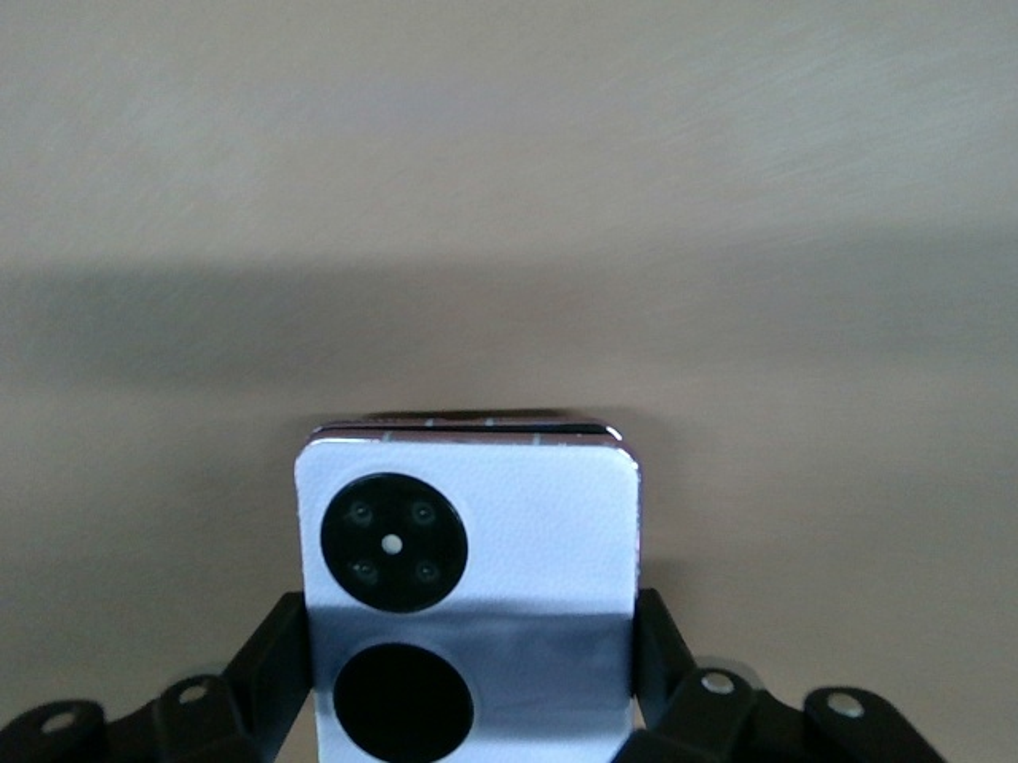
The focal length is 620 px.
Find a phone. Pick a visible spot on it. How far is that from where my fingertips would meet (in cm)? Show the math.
Where the fingertips would meet: at (472, 607), depth ≈ 16.4 cm
Phone: at (471, 539), depth ≈ 12.7 cm
Ahead = object depth - fingertip depth = 12.7 - 16.4 = -3.7 cm
Right of the fingertips ≈ 0.2 cm
Down from the fingertips ≈ -2.8 cm
Total distance = √(ahead² + right² + down²) = √((-3.7)² + 0.2² + (-2.8)²) = 4.6 cm
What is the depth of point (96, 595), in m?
0.164
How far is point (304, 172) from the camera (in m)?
0.137
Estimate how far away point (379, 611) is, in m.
0.130
